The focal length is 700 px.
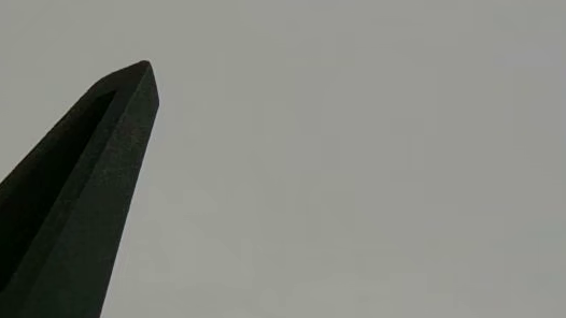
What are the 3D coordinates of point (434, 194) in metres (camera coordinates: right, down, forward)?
(0.086, 0.020, 0.389)

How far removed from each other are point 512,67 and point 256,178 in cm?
18.2

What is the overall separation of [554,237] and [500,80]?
0.105 meters

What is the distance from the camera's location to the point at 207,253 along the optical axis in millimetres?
363

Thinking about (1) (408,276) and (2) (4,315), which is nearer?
(2) (4,315)

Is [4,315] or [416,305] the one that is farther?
[416,305]

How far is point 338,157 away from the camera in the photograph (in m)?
0.392

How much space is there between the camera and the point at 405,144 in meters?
0.400

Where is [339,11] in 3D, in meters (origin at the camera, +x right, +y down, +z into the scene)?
(0.036, -0.094, 0.434)

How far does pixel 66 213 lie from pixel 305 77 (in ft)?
1.068

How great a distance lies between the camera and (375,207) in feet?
1.254

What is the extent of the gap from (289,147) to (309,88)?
0.041 metres

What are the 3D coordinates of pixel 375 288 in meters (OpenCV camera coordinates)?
(0.049, 0.067, 0.363)

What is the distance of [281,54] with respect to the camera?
41.7cm

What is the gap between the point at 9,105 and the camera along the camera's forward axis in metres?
0.386

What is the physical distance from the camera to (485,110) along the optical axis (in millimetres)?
416

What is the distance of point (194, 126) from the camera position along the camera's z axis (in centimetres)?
39.2

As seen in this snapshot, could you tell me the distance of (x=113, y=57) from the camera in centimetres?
40.4

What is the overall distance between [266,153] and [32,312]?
30.7 cm

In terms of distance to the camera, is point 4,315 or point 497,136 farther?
point 497,136

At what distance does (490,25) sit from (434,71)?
0.057 metres
